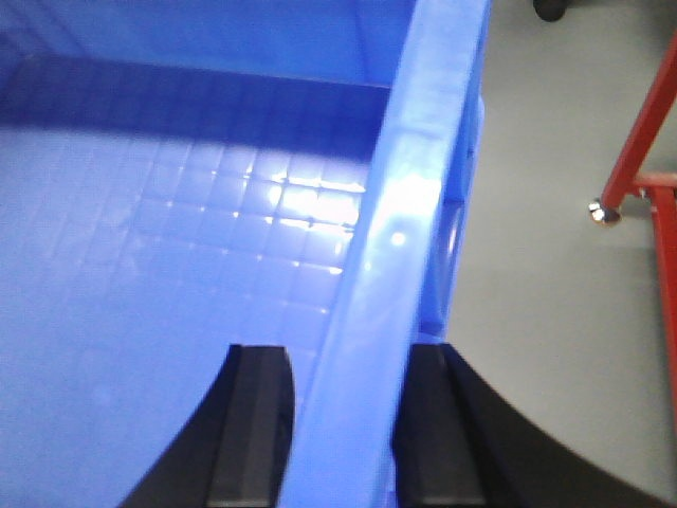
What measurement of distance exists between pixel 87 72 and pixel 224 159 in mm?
136

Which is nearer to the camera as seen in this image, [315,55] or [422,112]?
[422,112]

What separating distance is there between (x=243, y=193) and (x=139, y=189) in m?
0.064

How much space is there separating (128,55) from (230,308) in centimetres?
20.1

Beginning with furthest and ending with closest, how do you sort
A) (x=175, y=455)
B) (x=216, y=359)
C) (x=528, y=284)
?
(x=528, y=284), (x=216, y=359), (x=175, y=455)

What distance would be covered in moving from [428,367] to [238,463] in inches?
1.69

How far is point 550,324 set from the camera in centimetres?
106.3

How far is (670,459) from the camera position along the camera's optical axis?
98.5cm

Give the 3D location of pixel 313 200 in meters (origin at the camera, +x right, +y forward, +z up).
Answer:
(-0.013, 0.289, 0.020)

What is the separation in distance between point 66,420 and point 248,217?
5.35 inches

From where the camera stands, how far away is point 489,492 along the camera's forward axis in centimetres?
7.3

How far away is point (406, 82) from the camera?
0.166 m

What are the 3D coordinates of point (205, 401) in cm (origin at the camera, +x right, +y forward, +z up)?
(-2.4, 9.4, -2.9)

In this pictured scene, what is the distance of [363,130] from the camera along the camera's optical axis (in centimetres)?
29.8

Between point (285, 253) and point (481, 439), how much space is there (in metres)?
0.209

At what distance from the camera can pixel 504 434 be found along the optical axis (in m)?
0.079

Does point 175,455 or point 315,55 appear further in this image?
point 315,55

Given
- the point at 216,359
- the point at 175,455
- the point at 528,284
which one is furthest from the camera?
the point at 528,284

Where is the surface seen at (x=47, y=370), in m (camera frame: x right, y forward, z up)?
(-0.155, 0.280, -0.072)

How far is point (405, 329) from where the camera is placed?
0.120m

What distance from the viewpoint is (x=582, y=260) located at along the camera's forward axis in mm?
1093

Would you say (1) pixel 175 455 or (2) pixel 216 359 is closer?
(1) pixel 175 455

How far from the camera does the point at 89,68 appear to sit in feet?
1.191
